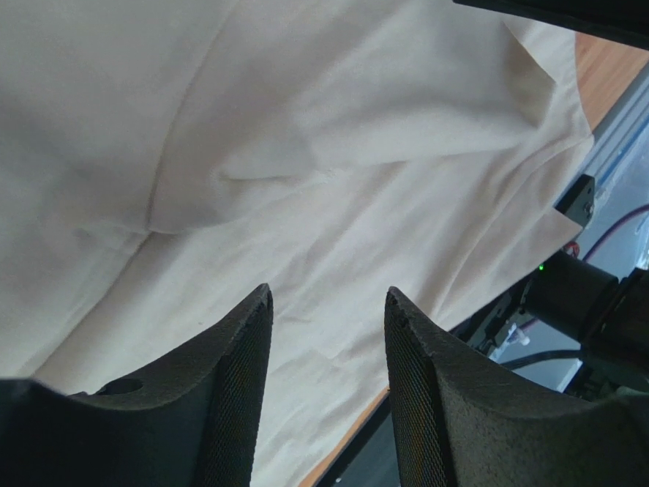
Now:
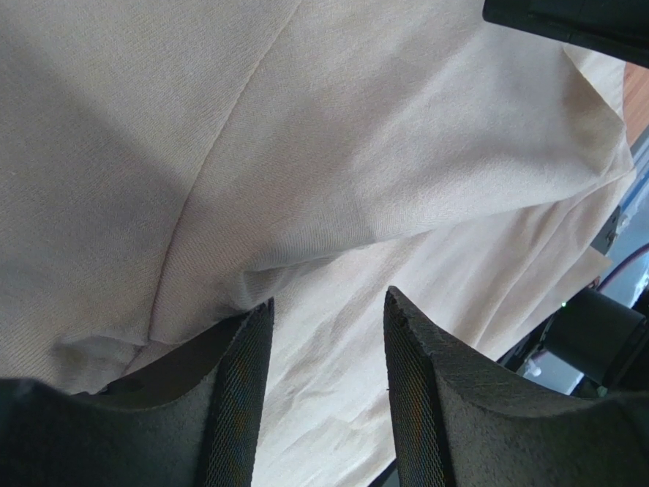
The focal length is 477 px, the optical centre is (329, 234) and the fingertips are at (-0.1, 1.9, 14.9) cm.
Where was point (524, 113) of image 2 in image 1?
[463, 72]
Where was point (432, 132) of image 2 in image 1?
[372, 80]
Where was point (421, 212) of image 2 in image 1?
[365, 142]
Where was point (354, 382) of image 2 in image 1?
[331, 316]
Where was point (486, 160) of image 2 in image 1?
[423, 105]
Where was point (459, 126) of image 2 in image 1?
[398, 77]
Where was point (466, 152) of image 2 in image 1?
[404, 98]
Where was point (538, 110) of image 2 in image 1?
[477, 70]
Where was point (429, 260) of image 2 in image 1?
[392, 206]
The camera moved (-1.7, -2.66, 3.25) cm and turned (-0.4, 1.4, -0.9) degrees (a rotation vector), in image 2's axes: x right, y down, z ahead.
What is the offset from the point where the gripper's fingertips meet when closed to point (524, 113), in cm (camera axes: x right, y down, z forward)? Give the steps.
In image 1: (463, 72)
Lens distortion: small
Corrected for the turn = (463, 72) rotated by (0.4, -1.4, 0.9) degrees = (453, 71)
Shift in x = 453 − 524 = -71 px
Pixels from centre = 453 − 329 = 124 px
Depth = (focal length × move right − pixels from centre × move ahead) ÷ shift = (477 × (-1.7) − 124 × 3.25) ÷ (-71) = (-810.9 − 403) ÷ (-71) = -1213.9 ÷ (-71) = 17.1 cm
Right of the camera = (x − centre x) × depth ÷ focal length = (524 − 329) × 17.1 ÷ 477 = 7.0 cm
Down from the camera = (y − centre y) × depth ÷ focal length = (113 − 234) × 17.1 ÷ 477 = -4.3 cm
From the fingertips = (right, down, depth) − fingertips = (7.0, -4.3, 17.1) − (-0.1, 1.9, 14.9) = (7.1, -6.2, 2.2) cm
If I closed now, would that point be between the fingertips? no
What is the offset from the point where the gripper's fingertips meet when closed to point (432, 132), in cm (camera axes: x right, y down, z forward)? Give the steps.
In image 1: (372, 80)
Lens distortion: small
Corrected for the turn = (372, 80) rotated by (0.4, -1.4, 0.9) degrees = (363, 77)
Shift in x = 363 − 432 = -69 px
Pixels from centre = 363 − 329 = 34 px
Depth = (focal length × move right − pixels from centre × move ahead) ÷ shift = (477 × (-1.7) − 34 × 3.25) ÷ (-69) = (-810.9 − 110.5) ÷ (-69) = -921.4 ÷ (-69) = 13.4 cm
Right of the camera = (x − centre x) × depth ÷ focal length = (432 − 329) × 13.4 ÷ 477 = 2.9 cm
Down from the camera = (y − centre y) × depth ÷ focal length = (132 − 234) × 13.4 ÷ 477 = -2.9 cm
From the fingertips = (right, down, depth) − fingertips = (2.9, -2.9, 13.4) − (-0.1, 1.9, 14.9) = (3.0, -4.8, -1.5) cm
If I closed now, would that point be between the fingertips? no
